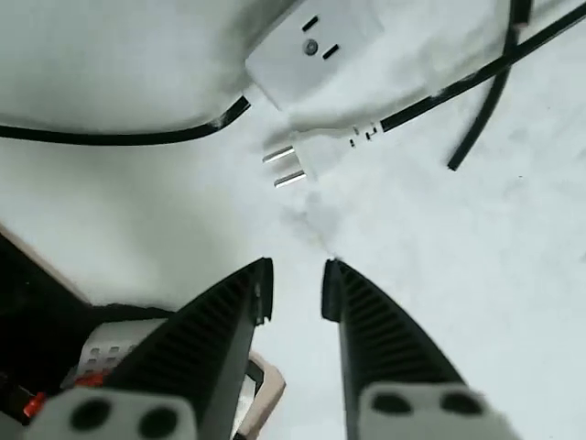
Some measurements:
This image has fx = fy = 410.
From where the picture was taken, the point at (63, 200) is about 20.3cm away.
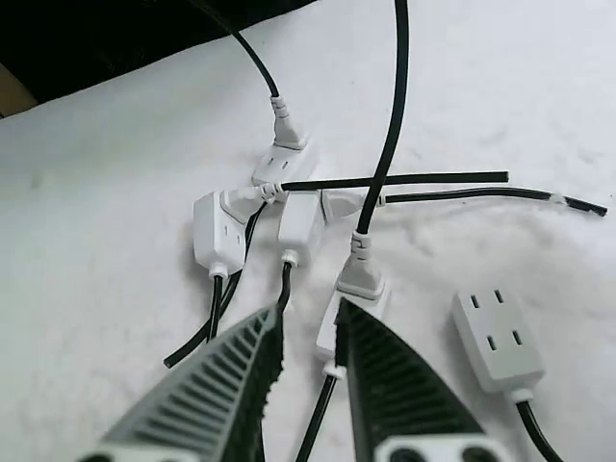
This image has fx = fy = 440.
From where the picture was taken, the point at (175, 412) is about 8.4cm away.
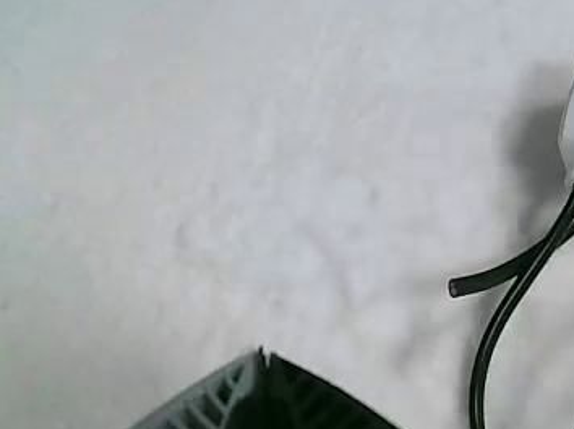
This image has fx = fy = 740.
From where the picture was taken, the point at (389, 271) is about 21.3cm away.
